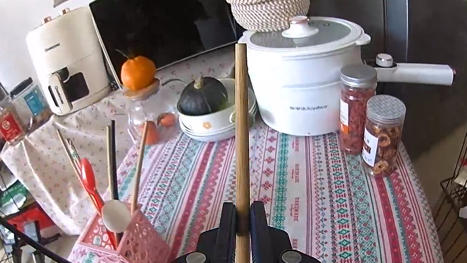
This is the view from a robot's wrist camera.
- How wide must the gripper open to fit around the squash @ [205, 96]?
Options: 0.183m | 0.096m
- 0.096m
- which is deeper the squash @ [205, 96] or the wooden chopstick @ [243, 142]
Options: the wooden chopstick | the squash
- the squash
